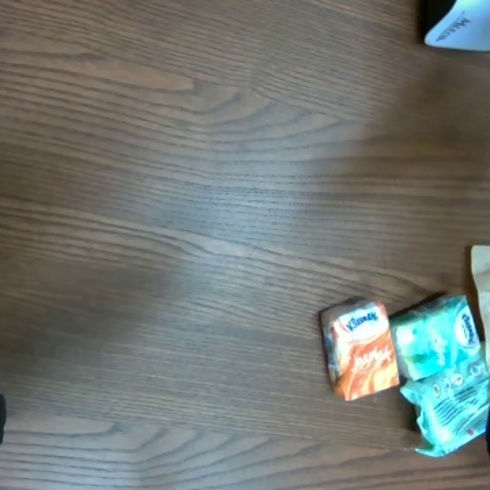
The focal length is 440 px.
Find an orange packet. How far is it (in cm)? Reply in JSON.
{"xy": [358, 345], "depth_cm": 36.1}
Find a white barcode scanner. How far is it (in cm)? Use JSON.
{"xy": [474, 25], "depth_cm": 36.6}
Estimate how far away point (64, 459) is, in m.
0.35
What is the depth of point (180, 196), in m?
0.36
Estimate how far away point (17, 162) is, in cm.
33.3
